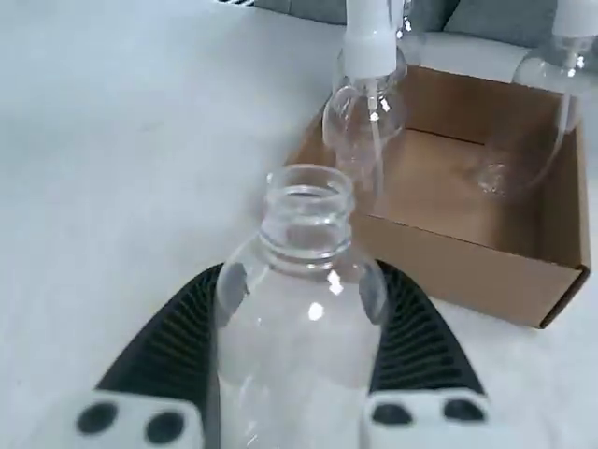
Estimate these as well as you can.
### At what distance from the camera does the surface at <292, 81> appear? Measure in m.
0.483m

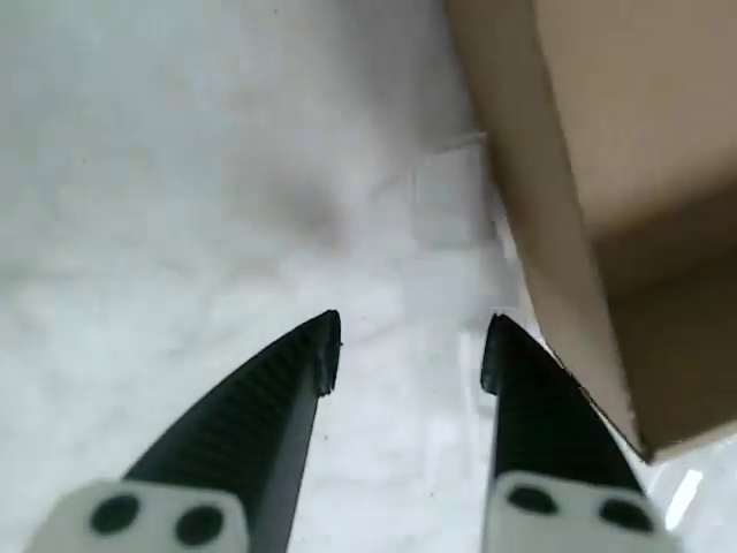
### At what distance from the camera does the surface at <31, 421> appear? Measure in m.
0.149m

